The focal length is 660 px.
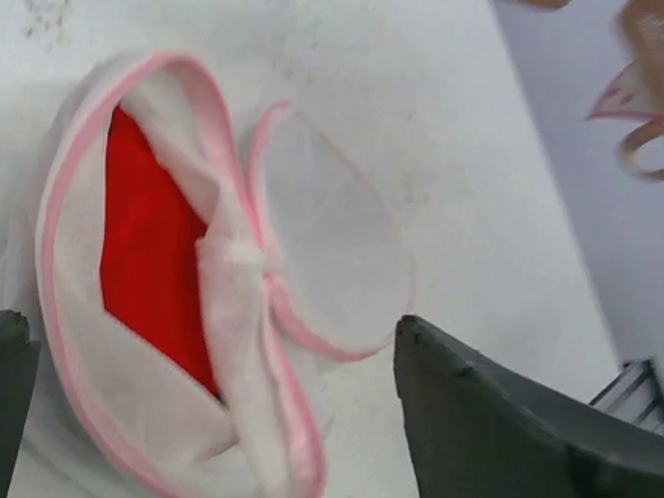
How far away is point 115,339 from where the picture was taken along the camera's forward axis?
0.203 meters

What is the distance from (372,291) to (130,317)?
22.7cm

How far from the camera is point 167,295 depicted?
262 mm

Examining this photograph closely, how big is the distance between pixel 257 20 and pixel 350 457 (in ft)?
0.924

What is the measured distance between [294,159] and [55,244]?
24.9cm

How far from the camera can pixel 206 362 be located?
0.262 metres

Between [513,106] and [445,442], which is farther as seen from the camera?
[513,106]

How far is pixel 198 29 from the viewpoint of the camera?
1.269 ft

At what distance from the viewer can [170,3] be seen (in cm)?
37.5

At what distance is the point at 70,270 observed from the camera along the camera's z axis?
0.193 m

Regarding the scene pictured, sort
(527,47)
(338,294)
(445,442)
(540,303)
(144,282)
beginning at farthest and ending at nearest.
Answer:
(527,47)
(540,303)
(338,294)
(144,282)
(445,442)

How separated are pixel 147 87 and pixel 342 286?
0.202m

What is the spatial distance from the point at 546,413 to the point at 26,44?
0.972 ft

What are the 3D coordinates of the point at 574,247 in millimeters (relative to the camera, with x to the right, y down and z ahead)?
(237, -1, 694)

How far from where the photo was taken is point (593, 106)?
70.9 centimetres

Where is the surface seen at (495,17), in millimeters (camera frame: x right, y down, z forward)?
(165, -239, 706)

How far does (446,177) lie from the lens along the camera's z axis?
0.551 m

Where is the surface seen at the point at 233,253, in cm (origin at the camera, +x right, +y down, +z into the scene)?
(-4.3, 0.2, 28.1)

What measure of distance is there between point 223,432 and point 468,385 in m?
0.163

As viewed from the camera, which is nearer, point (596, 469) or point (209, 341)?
point (596, 469)

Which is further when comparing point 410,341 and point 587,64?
point 587,64

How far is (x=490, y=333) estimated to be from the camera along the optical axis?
53.8 centimetres

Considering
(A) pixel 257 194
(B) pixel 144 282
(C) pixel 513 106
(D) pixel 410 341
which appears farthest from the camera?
(C) pixel 513 106
